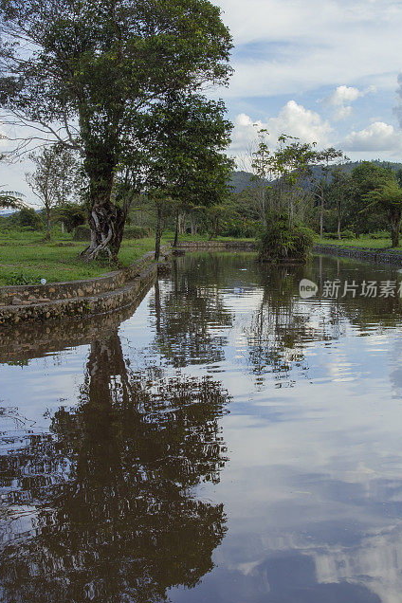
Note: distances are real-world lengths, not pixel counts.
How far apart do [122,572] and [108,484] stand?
3.95 ft

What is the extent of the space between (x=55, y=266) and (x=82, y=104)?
20.1ft

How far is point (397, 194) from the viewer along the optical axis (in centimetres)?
3656

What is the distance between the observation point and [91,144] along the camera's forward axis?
1976 centimetres

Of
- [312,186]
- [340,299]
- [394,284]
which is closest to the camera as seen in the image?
[340,299]

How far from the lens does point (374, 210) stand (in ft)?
138

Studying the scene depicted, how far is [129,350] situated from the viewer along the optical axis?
10176mm

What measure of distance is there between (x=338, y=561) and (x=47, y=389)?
16.0 ft

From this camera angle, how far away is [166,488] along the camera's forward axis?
475 cm

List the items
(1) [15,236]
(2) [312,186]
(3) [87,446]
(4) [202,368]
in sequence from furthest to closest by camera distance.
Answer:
(2) [312,186]
(1) [15,236]
(4) [202,368]
(3) [87,446]

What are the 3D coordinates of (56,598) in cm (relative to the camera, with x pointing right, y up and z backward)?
(-86, -177, -341)

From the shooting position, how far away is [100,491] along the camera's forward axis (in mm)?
4695

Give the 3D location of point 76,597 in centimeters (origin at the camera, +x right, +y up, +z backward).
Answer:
(-74, -176, -341)

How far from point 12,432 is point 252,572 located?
10.8 feet

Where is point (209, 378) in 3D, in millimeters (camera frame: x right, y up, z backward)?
(116, -1113, -8202)

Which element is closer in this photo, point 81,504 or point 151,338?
point 81,504

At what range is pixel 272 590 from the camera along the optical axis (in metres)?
3.51

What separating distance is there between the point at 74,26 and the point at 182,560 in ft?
65.9

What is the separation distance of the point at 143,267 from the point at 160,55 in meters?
9.62

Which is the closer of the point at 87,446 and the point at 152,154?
the point at 87,446

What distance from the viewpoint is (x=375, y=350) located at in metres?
10.2

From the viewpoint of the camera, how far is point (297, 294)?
19.2m
